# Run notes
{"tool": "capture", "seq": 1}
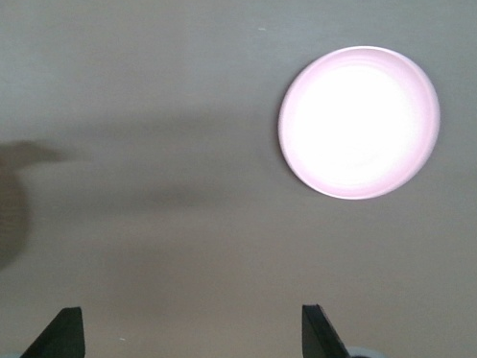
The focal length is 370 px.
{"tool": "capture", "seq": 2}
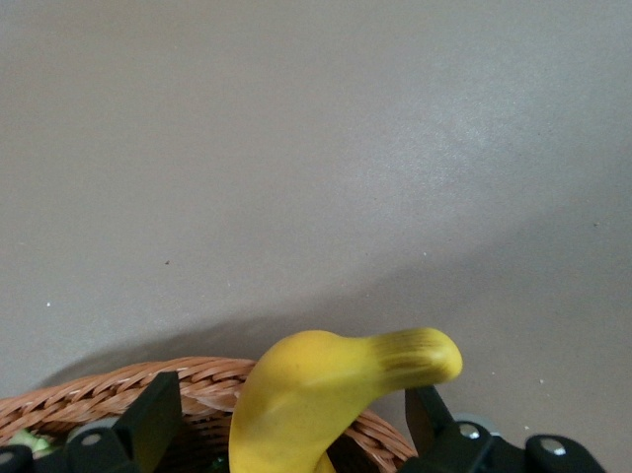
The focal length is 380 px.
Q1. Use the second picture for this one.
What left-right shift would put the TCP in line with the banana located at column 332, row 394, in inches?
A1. 0.6 inches right

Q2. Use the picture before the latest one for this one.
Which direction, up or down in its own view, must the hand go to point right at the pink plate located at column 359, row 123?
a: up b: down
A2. a

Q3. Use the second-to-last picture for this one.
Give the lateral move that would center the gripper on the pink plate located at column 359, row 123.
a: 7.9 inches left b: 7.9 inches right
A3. b

